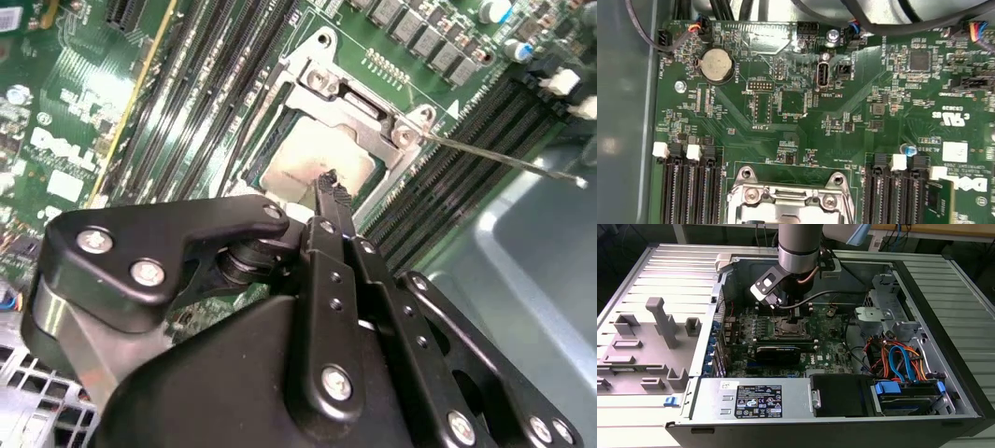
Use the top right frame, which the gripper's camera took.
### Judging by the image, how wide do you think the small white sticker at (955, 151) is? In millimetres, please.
I'd say 14 mm.

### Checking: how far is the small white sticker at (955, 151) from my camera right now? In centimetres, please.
The camera is 17.1 cm from the small white sticker at (955, 151).

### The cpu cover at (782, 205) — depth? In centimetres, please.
I'd estimate 17.4 cm.

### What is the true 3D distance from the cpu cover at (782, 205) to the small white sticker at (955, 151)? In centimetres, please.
I'd say 10.7 cm.

